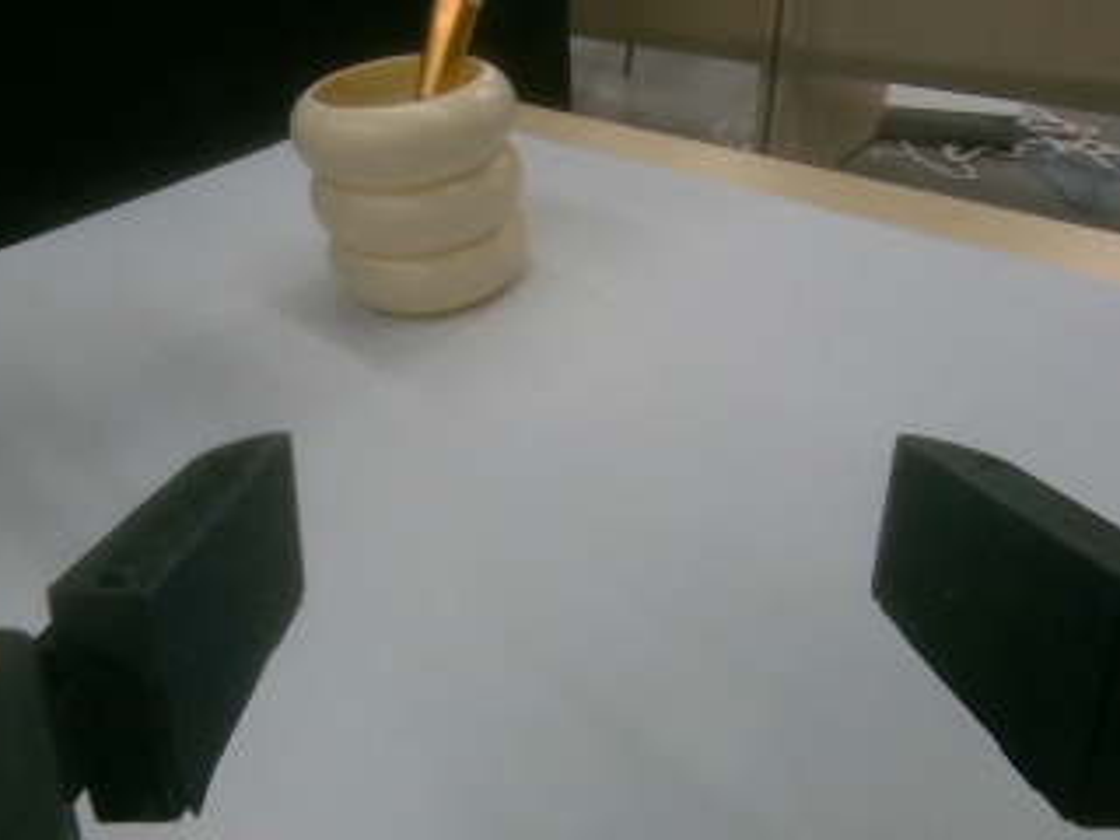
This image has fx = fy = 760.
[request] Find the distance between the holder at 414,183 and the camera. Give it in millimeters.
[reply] 329
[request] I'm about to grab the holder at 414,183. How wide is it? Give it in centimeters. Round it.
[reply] 10
